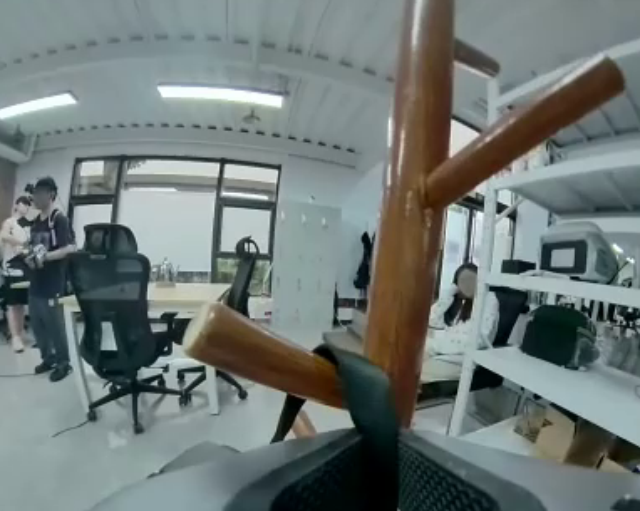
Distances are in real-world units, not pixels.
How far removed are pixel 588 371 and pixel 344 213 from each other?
3.61m

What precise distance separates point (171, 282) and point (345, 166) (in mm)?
3074

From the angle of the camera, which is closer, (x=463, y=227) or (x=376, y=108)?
(x=376, y=108)

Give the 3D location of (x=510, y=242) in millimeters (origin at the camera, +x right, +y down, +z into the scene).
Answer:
(4073, -459, 4580)

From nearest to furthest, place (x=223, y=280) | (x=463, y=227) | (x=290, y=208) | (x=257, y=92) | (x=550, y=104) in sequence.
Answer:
(x=550, y=104), (x=257, y=92), (x=290, y=208), (x=223, y=280), (x=463, y=227)

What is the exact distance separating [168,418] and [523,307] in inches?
89.32

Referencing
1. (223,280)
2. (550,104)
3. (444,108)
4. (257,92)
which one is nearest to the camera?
(550,104)

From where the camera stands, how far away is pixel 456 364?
3.582ft

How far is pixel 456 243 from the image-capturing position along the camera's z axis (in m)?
4.73

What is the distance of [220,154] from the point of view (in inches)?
155.89

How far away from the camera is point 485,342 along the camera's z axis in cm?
95.7

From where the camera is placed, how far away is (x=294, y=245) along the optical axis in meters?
3.50

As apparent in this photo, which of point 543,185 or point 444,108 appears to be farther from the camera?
point 543,185

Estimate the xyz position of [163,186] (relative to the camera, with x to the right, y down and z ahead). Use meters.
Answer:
(-2.463, -1.132, 3.861)

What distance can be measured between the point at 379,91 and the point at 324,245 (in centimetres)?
200.2

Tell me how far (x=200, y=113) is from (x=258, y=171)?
1.23m

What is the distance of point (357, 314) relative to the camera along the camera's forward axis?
362.5cm

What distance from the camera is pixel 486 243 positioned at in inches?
36.06

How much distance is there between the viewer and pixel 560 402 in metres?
0.47

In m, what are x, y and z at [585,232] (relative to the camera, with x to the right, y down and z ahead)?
(0.971, -0.145, 0.642)

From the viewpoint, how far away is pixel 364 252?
389.8cm

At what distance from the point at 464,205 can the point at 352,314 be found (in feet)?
10.61

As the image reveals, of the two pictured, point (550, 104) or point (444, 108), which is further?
point (444, 108)
